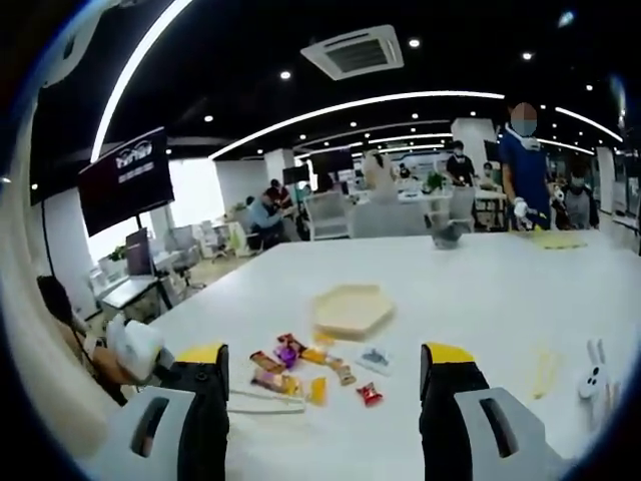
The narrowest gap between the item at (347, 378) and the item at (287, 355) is 8.6 centimetres.
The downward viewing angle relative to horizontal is 14 degrees.
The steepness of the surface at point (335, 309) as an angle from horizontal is 3 degrees.
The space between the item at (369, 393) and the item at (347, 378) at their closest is 2.2 centimetres.
